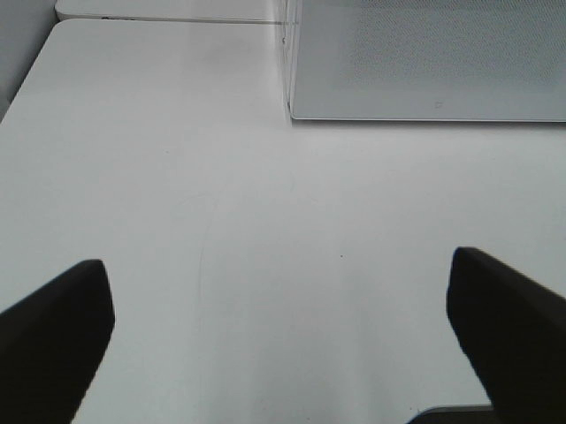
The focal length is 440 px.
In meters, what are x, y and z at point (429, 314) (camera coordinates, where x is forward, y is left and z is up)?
(0.389, -0.131, -0.108)

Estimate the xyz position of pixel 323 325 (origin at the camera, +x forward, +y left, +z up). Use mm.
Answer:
(377, -36, -115)

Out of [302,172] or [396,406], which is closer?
[396,406]

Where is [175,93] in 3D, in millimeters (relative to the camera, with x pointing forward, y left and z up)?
(583, 141, 133)

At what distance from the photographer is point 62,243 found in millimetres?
421

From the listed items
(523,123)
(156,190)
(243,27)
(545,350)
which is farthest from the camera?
(243,27)

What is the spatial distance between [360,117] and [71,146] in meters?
0.34

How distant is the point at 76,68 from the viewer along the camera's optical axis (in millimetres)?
609

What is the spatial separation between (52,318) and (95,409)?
0.28 metres

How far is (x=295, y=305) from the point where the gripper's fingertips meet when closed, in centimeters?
27.7

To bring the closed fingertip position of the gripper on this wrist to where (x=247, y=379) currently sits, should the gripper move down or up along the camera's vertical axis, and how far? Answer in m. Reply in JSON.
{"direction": "down", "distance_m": 0.116}

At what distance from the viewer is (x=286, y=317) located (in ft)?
1.25

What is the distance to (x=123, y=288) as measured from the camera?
0.39 m

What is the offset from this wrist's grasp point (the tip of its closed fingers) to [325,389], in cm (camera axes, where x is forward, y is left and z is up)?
(22.3, -3.5, -12.2)

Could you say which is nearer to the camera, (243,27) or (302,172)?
(302,172)

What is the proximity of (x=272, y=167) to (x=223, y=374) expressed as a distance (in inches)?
9.22

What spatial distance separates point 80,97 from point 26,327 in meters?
0.55

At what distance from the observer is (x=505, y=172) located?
50.9 cm

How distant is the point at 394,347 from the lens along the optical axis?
36.8 cm

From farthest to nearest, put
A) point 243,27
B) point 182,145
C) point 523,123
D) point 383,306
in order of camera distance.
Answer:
1. point 243,27
2. point 523,123
3. point 182,145
4. point 383,306

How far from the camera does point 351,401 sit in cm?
33.9

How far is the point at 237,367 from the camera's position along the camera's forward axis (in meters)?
0.35

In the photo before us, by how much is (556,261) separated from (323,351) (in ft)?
0.83

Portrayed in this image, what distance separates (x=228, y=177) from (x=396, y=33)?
0.24m

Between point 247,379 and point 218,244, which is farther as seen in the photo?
point 218,244

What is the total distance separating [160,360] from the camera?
13.87 inches

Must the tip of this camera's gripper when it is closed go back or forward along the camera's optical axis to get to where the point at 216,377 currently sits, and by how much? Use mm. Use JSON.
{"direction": "forward", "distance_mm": 225}
